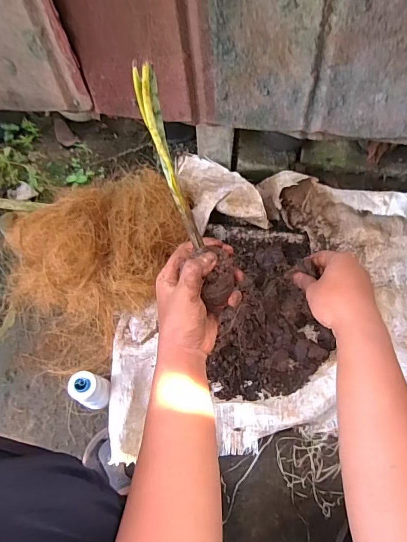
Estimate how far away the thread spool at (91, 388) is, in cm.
70.9
